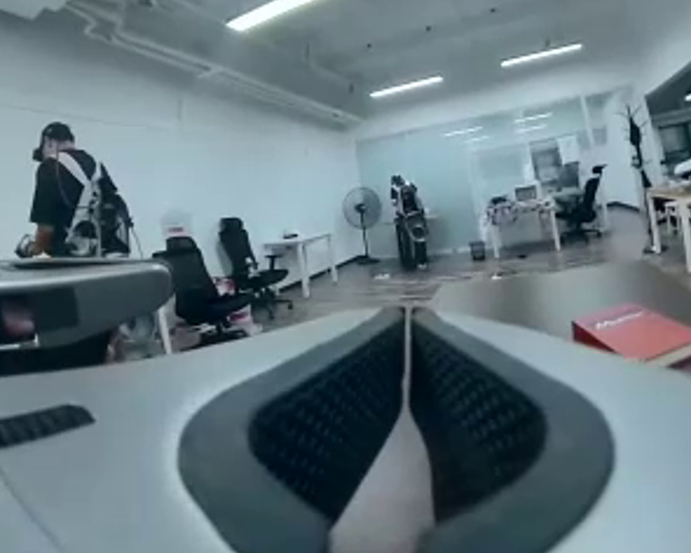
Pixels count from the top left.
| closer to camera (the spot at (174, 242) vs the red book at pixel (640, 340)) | The red book at pixel (640, 340). |
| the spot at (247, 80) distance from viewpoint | 3.59 m. |
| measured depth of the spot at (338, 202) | 6.01 m. |
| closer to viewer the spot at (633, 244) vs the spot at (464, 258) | The spot at (633, 244). |
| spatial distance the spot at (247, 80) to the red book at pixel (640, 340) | 4.18 m. |
